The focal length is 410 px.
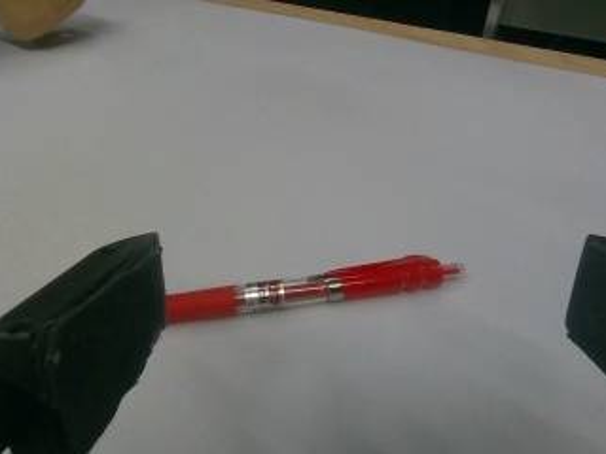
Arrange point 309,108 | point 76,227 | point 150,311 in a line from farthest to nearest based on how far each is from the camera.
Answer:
point 309,108 > point 76,227 > point 150,311

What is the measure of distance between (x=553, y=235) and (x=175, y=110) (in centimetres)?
25.0

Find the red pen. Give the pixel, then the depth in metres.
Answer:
(311, 286), 0.169 metres

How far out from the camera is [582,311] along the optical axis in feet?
0.269

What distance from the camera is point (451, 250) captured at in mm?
189

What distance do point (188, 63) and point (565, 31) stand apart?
5.071 feet

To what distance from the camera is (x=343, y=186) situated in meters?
0.226

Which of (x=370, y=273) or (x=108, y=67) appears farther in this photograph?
(x=108, y=67)

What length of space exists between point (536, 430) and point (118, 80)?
355mm

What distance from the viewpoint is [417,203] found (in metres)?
0.214

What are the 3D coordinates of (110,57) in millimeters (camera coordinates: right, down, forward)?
(-169, -150, 369)

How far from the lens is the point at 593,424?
0.432 feet

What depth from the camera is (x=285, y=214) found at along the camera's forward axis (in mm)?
212

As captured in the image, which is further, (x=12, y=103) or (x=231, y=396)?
(x=12, y=103)

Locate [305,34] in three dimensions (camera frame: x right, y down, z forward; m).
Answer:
(0.003, -0.184, 0.393)

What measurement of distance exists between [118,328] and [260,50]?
346 mm

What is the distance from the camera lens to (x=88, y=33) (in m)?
0.416

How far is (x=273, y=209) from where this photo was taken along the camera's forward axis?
0.216 m
